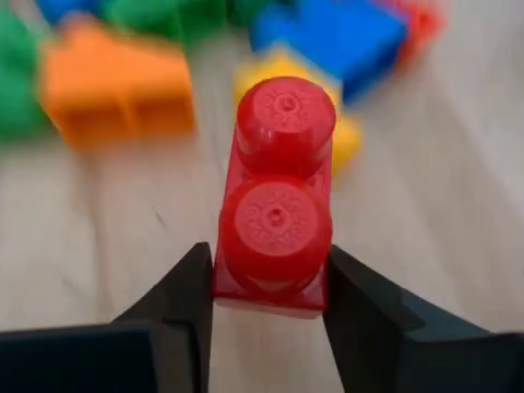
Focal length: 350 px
**Question:** Estimate the distance that separates the orange brick @ x=116, y=83 and the blue brick @ x=343, y=33.
A. 5.8 cm
B. 11.1 cm
**Answer:** B

**Question:** Planning a pinch grasp on the orange brick @ x=116, y=83: how wide is it?
A. 3.7 cm
B. 6.2 cm
**Answer:** B

**Question:** Pick the nearer of the blue brick @ x=343, y=33 and the orange brick @ x=116, y=83.
A. the orange brick
B. the blue brick
**Answer:** A

